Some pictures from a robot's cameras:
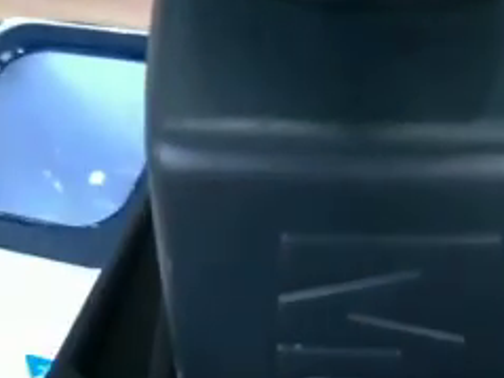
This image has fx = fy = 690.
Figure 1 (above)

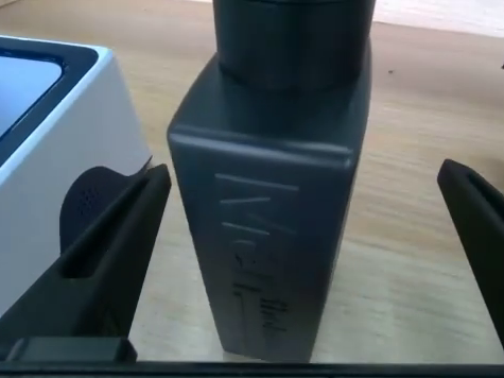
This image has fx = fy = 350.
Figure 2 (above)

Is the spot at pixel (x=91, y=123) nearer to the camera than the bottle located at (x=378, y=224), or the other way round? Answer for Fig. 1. The bottle located at (x=378, y=224)
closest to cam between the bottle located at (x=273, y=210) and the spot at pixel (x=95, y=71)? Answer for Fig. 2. The bottle located at (x=273, y=210)
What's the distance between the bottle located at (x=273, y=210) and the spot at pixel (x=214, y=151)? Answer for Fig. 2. 18 mm
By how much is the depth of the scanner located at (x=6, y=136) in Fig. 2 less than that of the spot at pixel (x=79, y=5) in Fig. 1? 281 mm
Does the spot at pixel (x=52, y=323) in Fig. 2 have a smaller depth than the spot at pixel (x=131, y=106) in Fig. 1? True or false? True
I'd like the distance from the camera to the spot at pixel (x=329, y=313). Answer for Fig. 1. 63 mm
